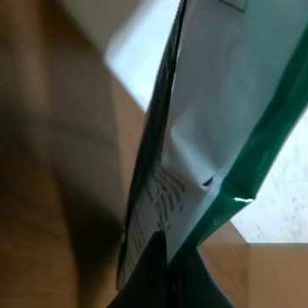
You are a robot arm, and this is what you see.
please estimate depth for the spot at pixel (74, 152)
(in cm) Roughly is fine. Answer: roughly 21 centimetres
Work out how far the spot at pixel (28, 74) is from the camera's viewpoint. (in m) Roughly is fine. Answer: roughly 0.18 metres
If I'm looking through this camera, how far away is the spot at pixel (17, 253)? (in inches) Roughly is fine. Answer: roughly 6 inches
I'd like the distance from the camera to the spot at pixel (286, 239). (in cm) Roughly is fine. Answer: roughly 62 centimetres
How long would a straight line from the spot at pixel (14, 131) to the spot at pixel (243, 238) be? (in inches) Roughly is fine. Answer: roughly 24 inches
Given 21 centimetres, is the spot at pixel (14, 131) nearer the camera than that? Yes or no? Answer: yes
